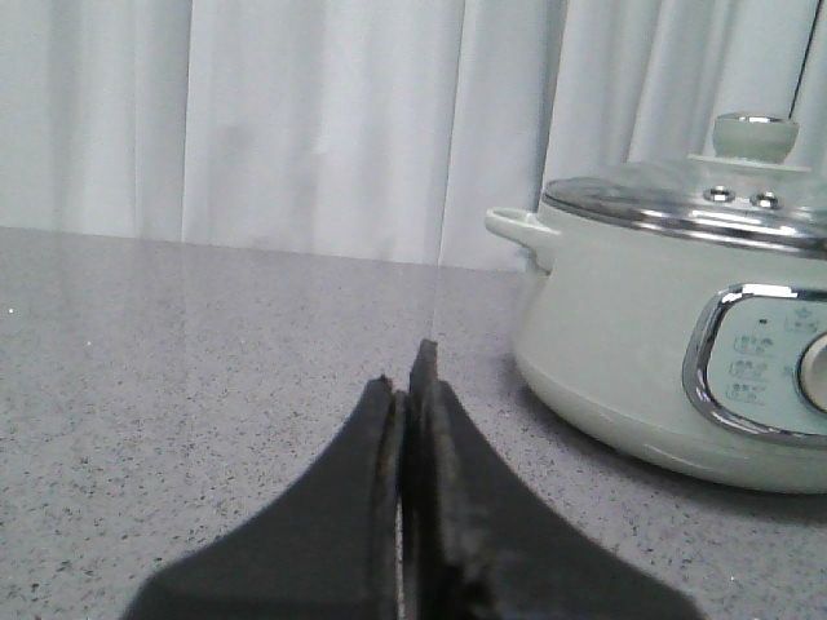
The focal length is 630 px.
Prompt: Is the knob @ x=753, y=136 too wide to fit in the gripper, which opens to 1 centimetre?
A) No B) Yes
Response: B

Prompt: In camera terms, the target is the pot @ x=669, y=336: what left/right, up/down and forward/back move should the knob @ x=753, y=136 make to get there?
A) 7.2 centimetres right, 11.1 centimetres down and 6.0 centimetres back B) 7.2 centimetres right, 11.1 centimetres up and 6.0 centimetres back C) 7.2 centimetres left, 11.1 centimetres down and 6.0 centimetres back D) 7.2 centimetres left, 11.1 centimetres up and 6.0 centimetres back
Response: C

